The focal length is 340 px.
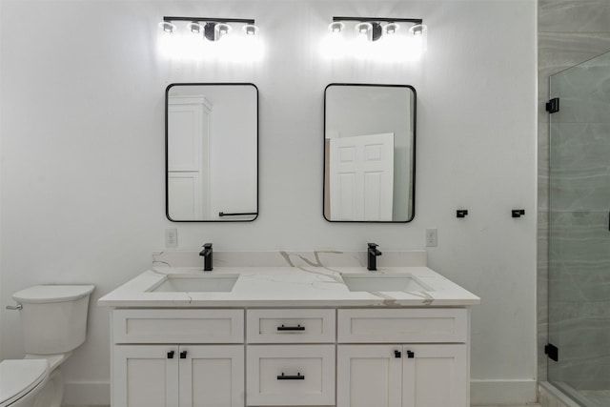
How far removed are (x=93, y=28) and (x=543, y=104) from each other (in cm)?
279

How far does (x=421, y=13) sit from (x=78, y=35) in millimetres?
2088

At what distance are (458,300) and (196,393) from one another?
4.03 ft

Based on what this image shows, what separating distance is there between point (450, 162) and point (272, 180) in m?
1.11

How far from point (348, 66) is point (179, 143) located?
1.13m

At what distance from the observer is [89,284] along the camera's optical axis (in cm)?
206

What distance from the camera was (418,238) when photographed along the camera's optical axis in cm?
211

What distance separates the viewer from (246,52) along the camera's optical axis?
206 cm

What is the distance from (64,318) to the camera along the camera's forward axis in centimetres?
191

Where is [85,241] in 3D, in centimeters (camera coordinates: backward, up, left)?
(-206, -23, 134)

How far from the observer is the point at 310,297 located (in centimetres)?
150

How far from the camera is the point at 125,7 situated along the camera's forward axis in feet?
6.70

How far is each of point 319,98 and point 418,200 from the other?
0.88 m

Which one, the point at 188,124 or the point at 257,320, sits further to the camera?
the point at 188,124

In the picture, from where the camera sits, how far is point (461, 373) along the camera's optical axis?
1508mm

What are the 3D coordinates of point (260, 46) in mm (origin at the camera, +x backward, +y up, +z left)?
(-2066, 961, 271)

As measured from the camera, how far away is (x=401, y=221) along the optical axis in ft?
6.86

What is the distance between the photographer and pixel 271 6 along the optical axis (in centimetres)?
205

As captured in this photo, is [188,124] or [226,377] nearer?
[226,377]

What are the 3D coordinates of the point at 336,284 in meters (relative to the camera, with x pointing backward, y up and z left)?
(-1.72, -0.41, -0.16)
